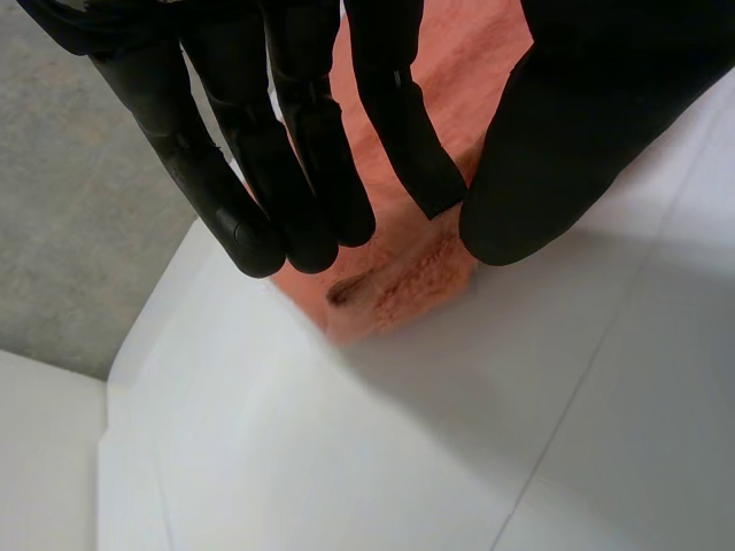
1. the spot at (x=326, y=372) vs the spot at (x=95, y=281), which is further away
The spot at (x=95, y=281) is more distant.
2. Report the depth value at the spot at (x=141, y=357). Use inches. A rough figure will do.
Estimated at 18 inches.
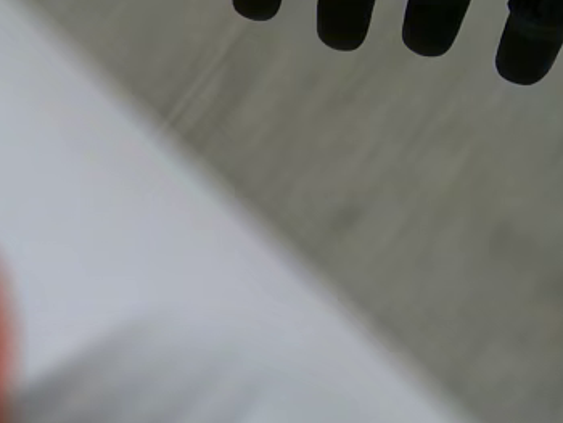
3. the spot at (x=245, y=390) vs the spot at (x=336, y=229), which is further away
The spot at (x=336, y=229) is more distant.
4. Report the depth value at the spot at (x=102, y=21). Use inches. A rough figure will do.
Estimated at 27 inches.
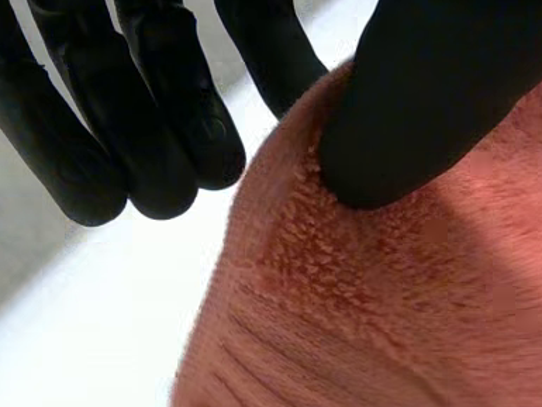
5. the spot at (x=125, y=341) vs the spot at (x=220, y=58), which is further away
The spot at (x=220, y=58) is more distant.
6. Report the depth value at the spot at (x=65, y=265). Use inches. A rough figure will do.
Estimated at 24 inches.
